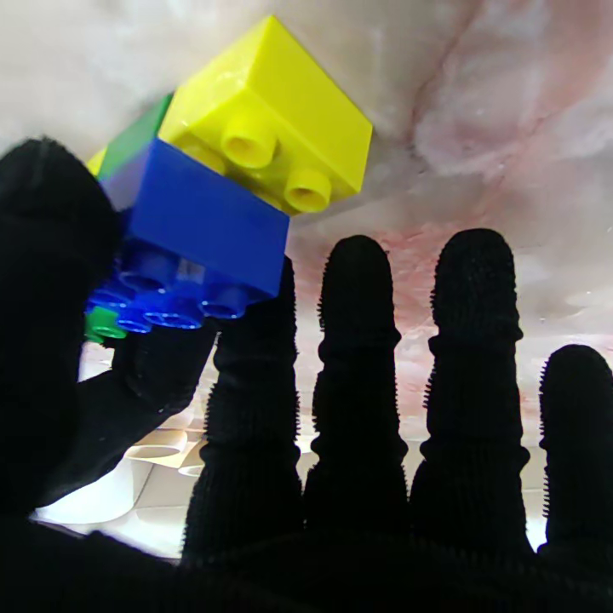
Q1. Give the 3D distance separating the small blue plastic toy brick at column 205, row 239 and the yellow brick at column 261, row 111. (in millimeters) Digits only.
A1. 27

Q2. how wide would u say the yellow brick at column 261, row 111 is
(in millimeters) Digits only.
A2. 36

